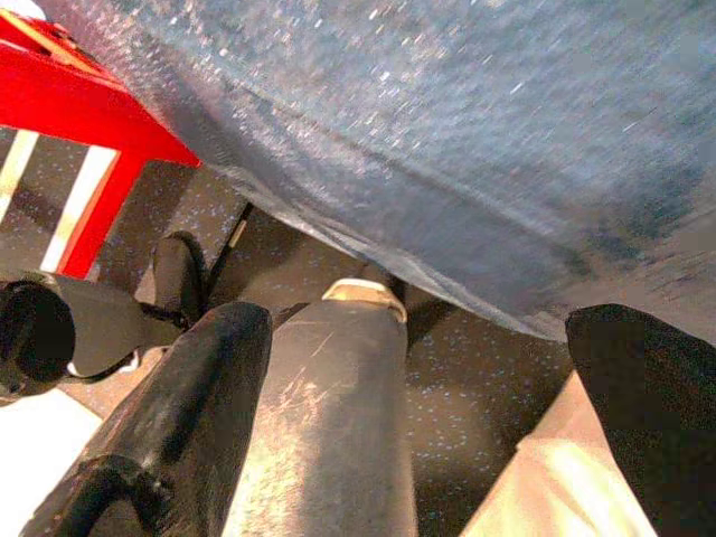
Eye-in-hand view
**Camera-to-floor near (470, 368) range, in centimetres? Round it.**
59 cm

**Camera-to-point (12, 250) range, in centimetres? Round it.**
66 cm

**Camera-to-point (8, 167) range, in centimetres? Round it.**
65 cm

